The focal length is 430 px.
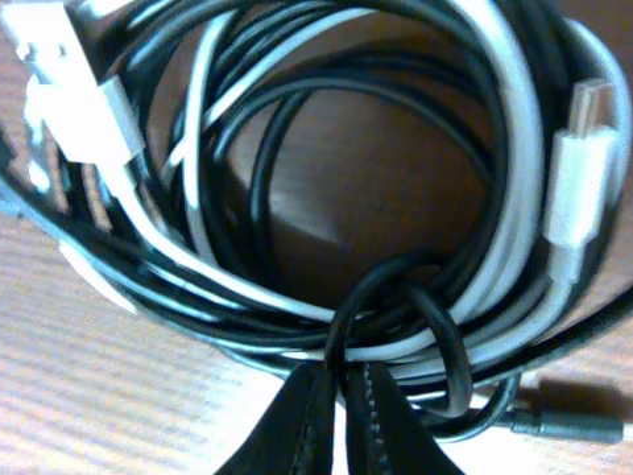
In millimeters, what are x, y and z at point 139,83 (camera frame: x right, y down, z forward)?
(-37, -32, 92)

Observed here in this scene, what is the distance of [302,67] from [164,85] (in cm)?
3.8

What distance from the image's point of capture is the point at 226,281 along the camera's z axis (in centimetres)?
10.2

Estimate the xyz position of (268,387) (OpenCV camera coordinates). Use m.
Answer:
(-0.015, 0.046, 0.134)

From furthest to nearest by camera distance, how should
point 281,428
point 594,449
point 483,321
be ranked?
point 594,449
point 483,321
point 281,428

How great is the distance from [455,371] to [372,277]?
0.027m

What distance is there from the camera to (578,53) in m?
0.074

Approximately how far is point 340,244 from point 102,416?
0.109 metres

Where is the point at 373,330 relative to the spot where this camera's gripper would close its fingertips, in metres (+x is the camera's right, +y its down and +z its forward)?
(0.009, -0.012, 0.004)

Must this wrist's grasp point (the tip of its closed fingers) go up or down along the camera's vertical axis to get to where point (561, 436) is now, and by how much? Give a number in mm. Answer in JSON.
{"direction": "down", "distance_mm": 20}

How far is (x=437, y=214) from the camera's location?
4.19 inches

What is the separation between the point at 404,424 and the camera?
2.57 inches

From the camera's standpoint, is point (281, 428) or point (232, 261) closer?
point (281, 428)

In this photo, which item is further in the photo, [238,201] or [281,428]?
[238,201]

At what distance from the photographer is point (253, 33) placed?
3.71 inches

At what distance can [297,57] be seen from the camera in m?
0.104

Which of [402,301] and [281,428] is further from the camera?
[402,301]

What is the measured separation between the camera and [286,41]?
0.095 metres

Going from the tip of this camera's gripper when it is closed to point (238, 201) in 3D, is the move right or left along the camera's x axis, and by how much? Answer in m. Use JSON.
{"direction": "left", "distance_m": 0.026}

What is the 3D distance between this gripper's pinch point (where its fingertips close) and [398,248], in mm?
39

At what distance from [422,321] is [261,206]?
5.0cm

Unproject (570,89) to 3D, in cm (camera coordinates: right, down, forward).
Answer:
(4.5, -2.7, 7.4)

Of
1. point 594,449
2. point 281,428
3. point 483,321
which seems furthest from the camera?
point 594,449

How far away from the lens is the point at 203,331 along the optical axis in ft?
0.343

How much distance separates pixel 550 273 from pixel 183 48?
10.1cm

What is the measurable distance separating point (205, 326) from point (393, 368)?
0.151 feet

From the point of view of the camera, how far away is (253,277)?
11.0cm
